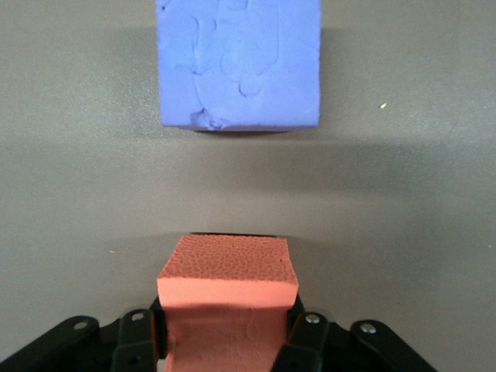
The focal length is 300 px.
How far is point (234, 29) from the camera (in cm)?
10.7
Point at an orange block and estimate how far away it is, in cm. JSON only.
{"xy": [229, 279], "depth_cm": 12.3}
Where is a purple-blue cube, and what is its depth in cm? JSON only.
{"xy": [239, 62], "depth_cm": 10.9}
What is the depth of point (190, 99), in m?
0.111
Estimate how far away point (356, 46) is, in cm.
16.3
